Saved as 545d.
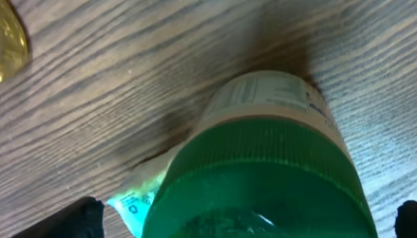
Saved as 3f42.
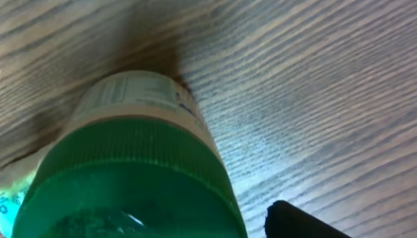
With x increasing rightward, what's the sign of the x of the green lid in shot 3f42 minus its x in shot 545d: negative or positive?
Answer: negative
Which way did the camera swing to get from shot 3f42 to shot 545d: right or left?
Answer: left
